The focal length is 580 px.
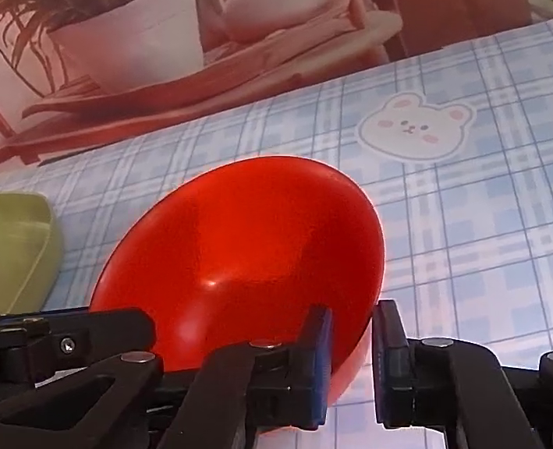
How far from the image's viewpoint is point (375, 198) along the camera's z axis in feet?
0.94

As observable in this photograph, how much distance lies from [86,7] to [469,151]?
0.34m

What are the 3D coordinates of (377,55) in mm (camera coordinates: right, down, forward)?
(86, -147, 487)

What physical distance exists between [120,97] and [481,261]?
395 mm

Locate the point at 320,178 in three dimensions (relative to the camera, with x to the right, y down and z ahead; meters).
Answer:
(0.015, -0.015, 0.192)

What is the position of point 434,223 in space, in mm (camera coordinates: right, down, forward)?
(72, 0, 262)

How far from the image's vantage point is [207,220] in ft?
0.69

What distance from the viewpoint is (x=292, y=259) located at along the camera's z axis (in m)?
0.20

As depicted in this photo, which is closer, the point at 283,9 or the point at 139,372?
the point at 139,372

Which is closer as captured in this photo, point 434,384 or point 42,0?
point 434,384

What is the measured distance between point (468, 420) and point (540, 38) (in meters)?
0.31

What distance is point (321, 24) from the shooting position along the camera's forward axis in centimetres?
46.7

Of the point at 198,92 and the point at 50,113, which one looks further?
the point at 50,113

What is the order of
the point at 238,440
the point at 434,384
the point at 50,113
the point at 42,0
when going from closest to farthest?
the point at 238,440, the point at 434,384, the point at 42,0, the point at 50,113

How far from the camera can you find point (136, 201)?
0.37 metres

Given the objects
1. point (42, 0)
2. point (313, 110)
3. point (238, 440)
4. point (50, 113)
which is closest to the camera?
point (238, 440)

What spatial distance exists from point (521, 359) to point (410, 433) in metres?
0.05

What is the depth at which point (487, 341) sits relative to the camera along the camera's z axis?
214 millimetres

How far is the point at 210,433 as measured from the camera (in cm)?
7.0

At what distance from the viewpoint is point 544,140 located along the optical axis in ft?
0.86

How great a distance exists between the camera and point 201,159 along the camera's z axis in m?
0.37

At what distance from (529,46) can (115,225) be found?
28.0cm

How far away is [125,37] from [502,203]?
0.36 meters
